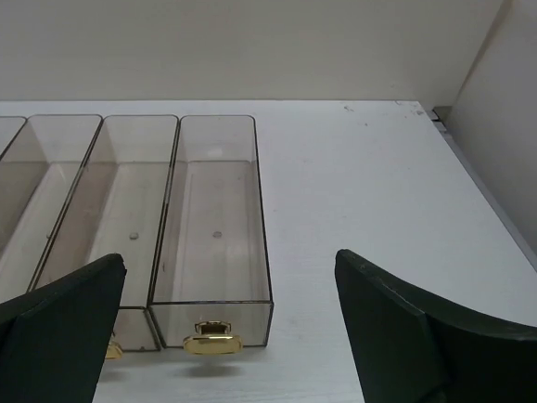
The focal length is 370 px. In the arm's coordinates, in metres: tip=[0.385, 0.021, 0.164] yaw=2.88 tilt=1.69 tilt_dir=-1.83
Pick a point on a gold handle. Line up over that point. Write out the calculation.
Gold handle: at (210, 340)
Where the gripper would land: (234, 397)
Error right in the image ≈ -0.015 m
Error up in the image ≈ 0.023 m
Image right, in the arm's axes = (cos(yaw), sin(yaw)) = (cos(2.88), sin(2.88)) = (-0.966, 0.259)
Image up, in the arm's axes = (-sin(yaw), cos(yaw)) = (-0.259, -0.966)
Move = error right * image right + error up * image up = -0.015 * (-0.966, 0.259) + 0.023 * (-0.259, -0.966) = (0.009, -0.026) m
New position = tip + move = (0.385, 0.021) + (0.009, -0.026) = (0.394, -0.005) m
Length of the move = sqrt(0.009^2 + (-0.026)^2) = 0.028 m
Already lined up (within 0.02 m)? 0.028 >= 0.02, so no
